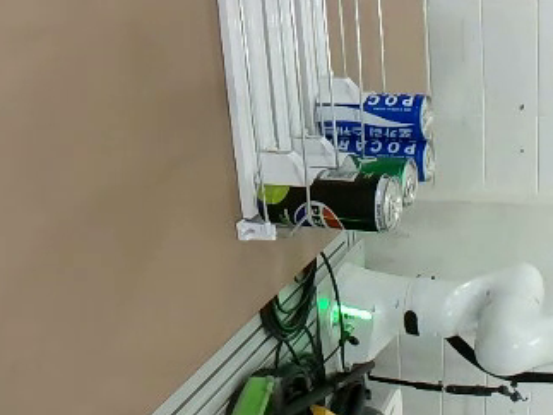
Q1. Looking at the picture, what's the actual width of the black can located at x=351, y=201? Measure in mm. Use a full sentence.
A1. Edge to edge, the black can located at x=351, y=201 spans 51 millimeters.

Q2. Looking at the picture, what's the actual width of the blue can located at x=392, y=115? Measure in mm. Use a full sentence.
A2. Edge to edge, the blue can located at x=392, y=115 spans 53 millimeters.

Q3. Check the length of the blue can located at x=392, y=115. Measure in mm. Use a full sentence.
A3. Judging from the image, the blue can located at x=392, y=115 is about 137 millimeters long.

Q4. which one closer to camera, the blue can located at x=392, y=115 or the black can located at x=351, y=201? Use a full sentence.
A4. Weighing the blue can located at x=392, y=115 against the black can located at x=351, y=201 for camera distance, the nearer is the black can.

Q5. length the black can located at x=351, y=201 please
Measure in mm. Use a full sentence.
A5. Along its longest axis, the black can located at x=351, y=201 measures 135 millimeters.

